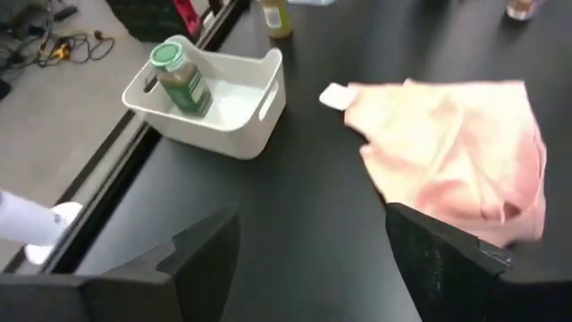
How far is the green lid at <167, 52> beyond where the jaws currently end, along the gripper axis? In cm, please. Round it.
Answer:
30cm
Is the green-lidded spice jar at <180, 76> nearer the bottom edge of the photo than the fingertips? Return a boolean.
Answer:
false
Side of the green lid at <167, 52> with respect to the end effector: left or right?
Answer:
left
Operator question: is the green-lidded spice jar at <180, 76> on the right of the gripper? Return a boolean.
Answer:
false
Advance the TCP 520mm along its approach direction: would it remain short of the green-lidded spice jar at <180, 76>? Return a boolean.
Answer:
false
